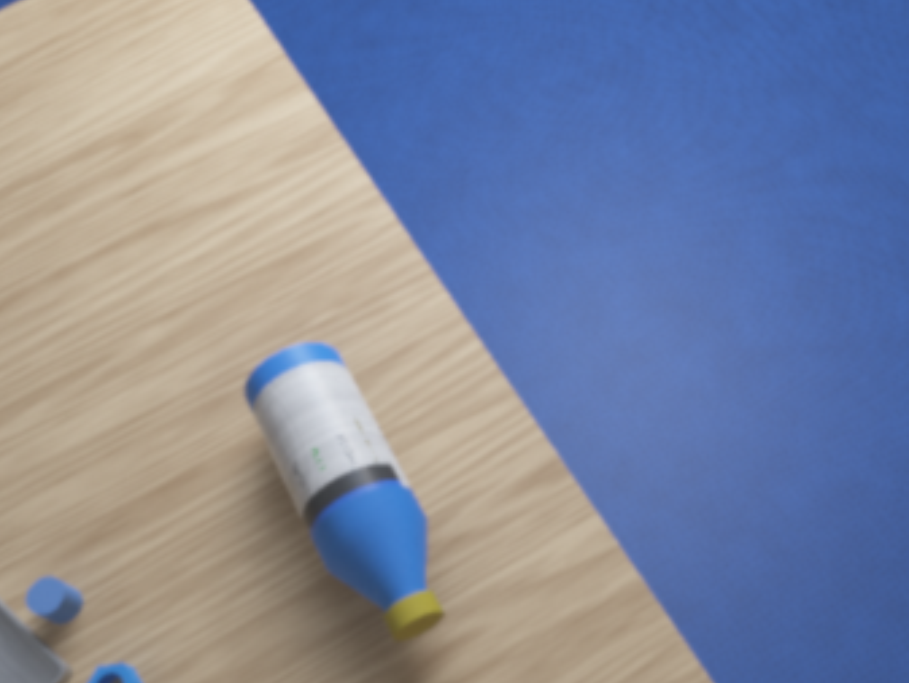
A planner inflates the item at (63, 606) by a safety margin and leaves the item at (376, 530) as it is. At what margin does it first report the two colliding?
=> approximately 0.139 metres
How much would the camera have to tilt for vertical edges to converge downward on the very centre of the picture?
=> approximately 31°
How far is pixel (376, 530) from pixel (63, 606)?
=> approximately 0.196 metres
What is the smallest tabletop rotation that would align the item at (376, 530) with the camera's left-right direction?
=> approximately 63°
